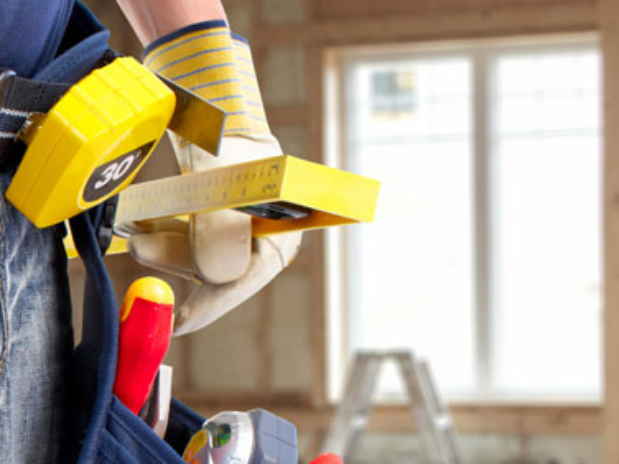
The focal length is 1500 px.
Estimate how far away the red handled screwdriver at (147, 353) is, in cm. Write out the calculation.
Edges: (149, 277), (137, 414)
Actual span across the line of sight ≈ 8.6 cm
Apparent span = √((149 − 137)² + (414 − 277)²) = 138 px
Distance = focal length × actual span / apparent span = 1500 × 8.6 / 138 = 93.5 cm
